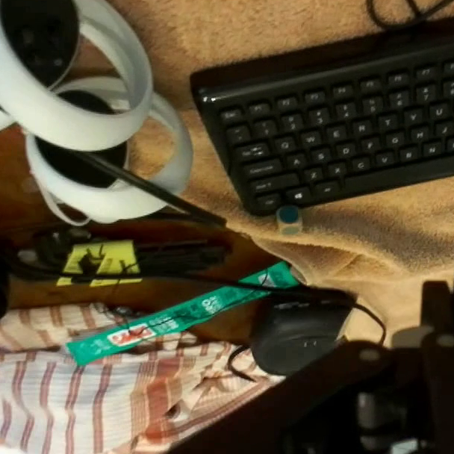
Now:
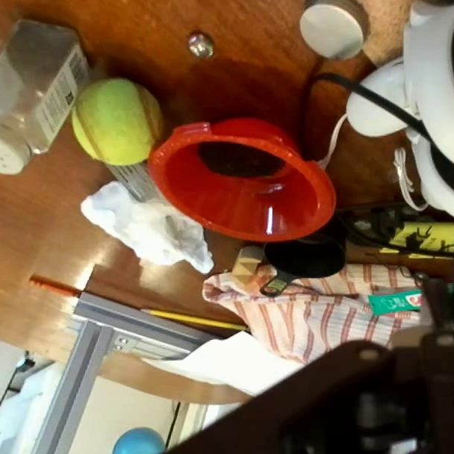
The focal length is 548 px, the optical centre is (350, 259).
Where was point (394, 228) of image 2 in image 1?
[65, 254]
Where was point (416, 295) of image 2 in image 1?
[118, 332]
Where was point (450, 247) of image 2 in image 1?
[132, 267]
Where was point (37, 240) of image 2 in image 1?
out of view
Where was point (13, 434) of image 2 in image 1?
out of view
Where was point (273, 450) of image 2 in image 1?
on the gripper
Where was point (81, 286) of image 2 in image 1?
out of view
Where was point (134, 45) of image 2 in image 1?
out of view
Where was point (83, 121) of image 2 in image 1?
out of view
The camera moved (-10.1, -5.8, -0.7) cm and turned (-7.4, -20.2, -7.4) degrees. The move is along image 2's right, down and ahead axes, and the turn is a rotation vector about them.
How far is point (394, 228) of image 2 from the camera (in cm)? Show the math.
Match in image 1: (65, 254)
Lens distortion: small
Without the rotation = (65, 254) rotated by (7.4, 20.2, 7.4) degrees = (285, 165)
Disparity in x = 285 - 394 = -109 px
Pixels from centre = 285 - 350 = -65 px
Depth = (focal length * move right - pixels from centre * move ahead) / disparity = (548 * (-10.1) - (-65) * (-0.7)) / (-109) = (-5534.8 - 45.5) / (-109) = -5580.3 / (-109) = 51.2 cm
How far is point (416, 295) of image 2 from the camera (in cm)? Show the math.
Match in image 1: (118, 332)
Lens distortion: small
Without the rotation = (118, 332) rotated by (7.4, 20.2, 7.4) degrees = (322, 241)
Disparity in x = 322 - 416 = -94 px
Pixels from centre = 322 - 350 = -28 px
Depth = (focal length * move right - pixels from centre * move ahead) / disparity = (548 * (-10.1) - (-28) * (-0.7)) / (-94) = (-5534.8 - 19.6) / (-94) = -5554.4 / (-94) = 59.1 cm
